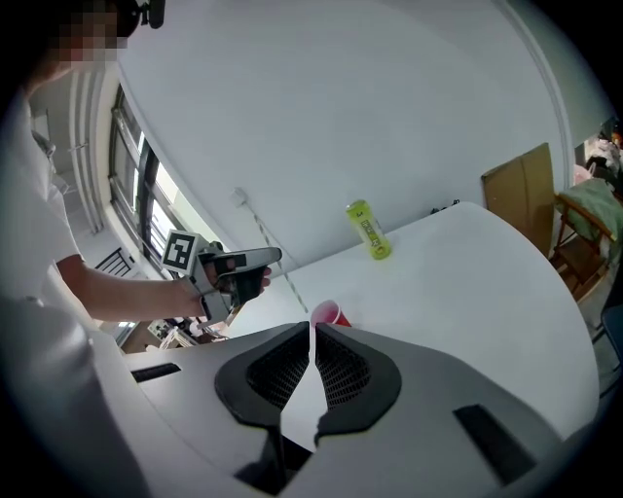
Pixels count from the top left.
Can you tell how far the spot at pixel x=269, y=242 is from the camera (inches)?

33.2 inches

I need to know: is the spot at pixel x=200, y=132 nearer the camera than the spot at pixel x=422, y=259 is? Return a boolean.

false

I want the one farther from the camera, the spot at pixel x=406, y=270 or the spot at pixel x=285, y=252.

the spot at pixel x=285, y=252

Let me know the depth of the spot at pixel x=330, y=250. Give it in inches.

30.4 inches

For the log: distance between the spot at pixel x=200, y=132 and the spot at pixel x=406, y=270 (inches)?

44.0 inches

